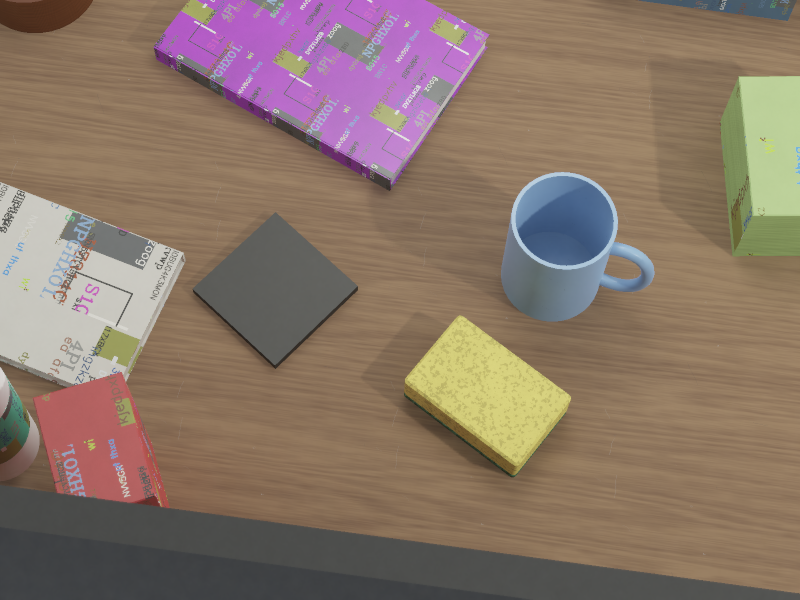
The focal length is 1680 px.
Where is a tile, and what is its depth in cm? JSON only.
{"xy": [275, 290], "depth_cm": 131.6}
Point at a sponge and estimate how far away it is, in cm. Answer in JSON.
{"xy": [486, 396], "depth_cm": 125.8}
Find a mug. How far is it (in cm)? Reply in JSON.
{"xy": [565, 237], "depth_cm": 134.1}
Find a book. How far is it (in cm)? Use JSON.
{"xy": [331, 70], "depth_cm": 137.3}
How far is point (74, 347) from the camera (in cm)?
128.6
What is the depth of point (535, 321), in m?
1.319
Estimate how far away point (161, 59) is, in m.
1.392
